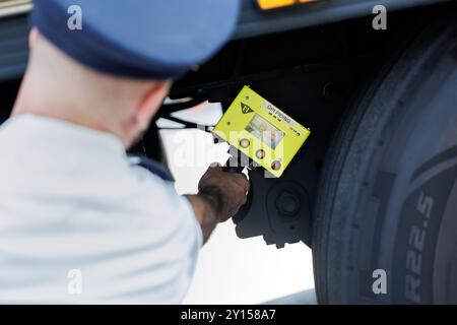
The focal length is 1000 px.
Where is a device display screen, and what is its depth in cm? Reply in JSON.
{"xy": [265, 131], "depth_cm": 195.7}
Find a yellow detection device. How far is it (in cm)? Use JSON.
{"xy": [261, 131], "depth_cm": 195.6}
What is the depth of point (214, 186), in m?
1.918
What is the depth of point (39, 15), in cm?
141.0
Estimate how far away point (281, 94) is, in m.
1.999
